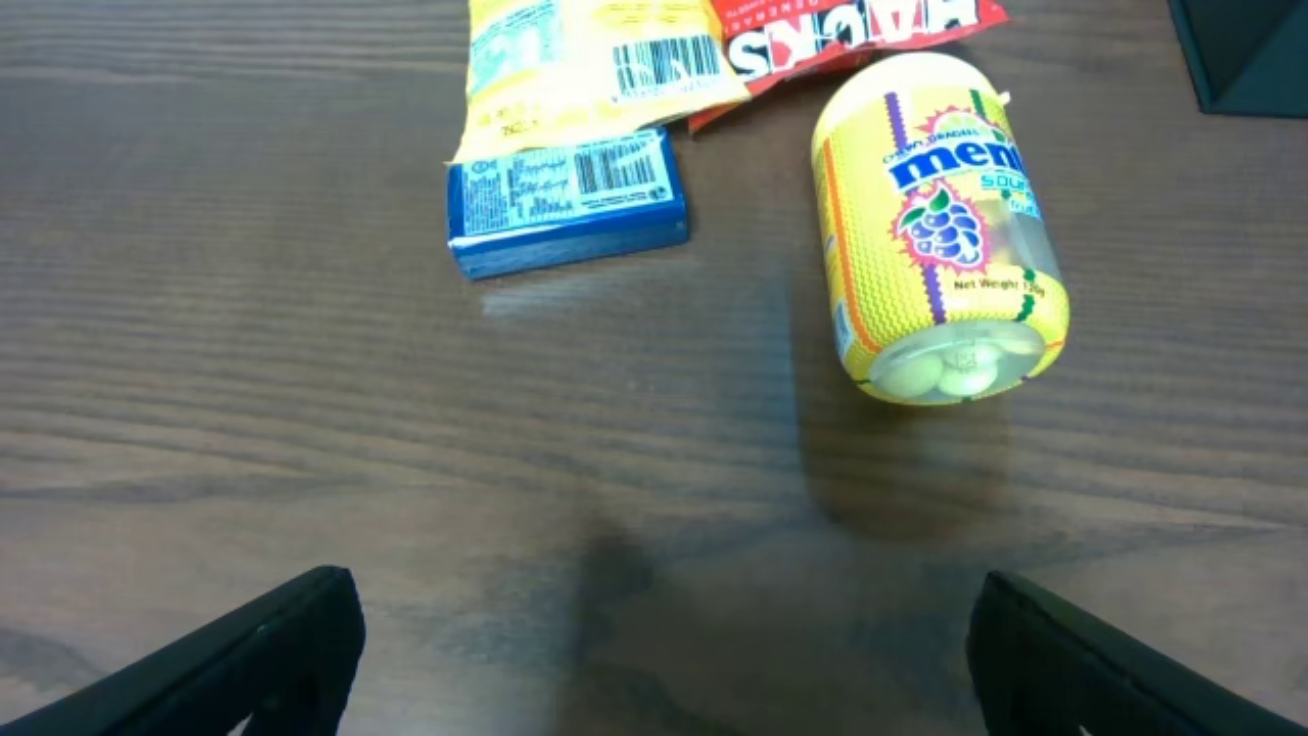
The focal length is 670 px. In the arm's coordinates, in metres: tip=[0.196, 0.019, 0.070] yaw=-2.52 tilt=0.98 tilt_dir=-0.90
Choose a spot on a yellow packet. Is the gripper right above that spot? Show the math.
Yellow packet: at (587, 68)
Going straight down, the gripper lands at: (678, 666)
Error right in the image ≈ -0.029 m
Error up in the image ≈ 0.191 m
Image right, in the arm's axes = (cos(yaw), sin(yaw)) = (cos(-2.52), sin(-2.52)) = (-0.813, -0.582)
Image up, in the arm's axes = (-sin(yaw), cos(yaw)) = (0.582, -0.813)
Move = error right × image right + error up × image up = -0.029 × (-0.813, -0.582) + 0.191 × (0.582, -0.813) = (0.135, -0.138) m
Target = tip + move = (0.196, 0.019) + (0.135, -0.138) = (0.331, -0.119) m
Distance to move = √(0.135² + (-0.138)²) = 0.193 m
Lined up (within 0.02 m)? 0.193 ≥ 0.02, so no
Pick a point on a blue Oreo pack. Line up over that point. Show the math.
Blue Oreo pack: at (569, 203)
Going straight down, the gripper lands at: (678, 666)
Error right in the image ≈ -0.033 m
Error up in the image ≈ 0.134 m
Image right, in the arm's axes = (cos(yaw), sin(yaw)) = (cos(-2.52), sin(-2.52)) = (-0.813, -0.582)
Image up, in the arm's axes = (-sin(yaw), cos(yaw)) = (0.582, -0.813)
Move = error right × image right + error up × image up = -0.033 × (-0.813, -0.582) + 0.134 × (0.582, -0.813) = (0.105, -0.090) m
Target = tip + move = (0.196, 0.019) + (0.105, -0.090) = (0.301, -0.071) m
Distance to move = √(0.105² + (-0.090)²) = 0.138 m
Lined up already (within 0.02 m)? 0.138 ≥ 0.02, so no
